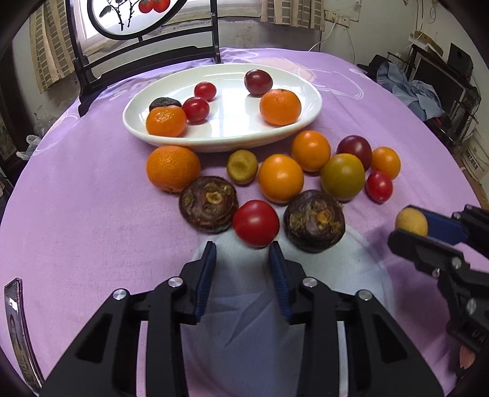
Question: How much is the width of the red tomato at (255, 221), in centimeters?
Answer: About 2.9 cm

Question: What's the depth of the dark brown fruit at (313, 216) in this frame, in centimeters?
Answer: About 11.4 cm

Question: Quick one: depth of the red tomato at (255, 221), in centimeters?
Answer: About 11.2 cm

